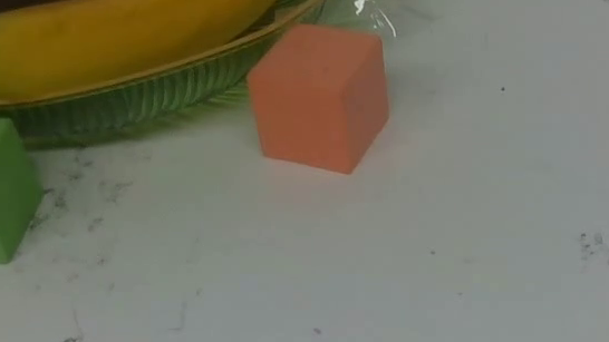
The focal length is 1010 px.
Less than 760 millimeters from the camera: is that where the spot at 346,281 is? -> yes
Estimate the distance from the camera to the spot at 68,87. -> approx. 367 millimeters
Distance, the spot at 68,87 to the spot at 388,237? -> approx. 127 millimeters
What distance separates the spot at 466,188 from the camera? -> approx. 338 millimeters
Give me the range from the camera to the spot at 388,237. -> approx. 325 millimeters
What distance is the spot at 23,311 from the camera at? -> approx. 322 millimeters
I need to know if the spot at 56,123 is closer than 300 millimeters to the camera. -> no
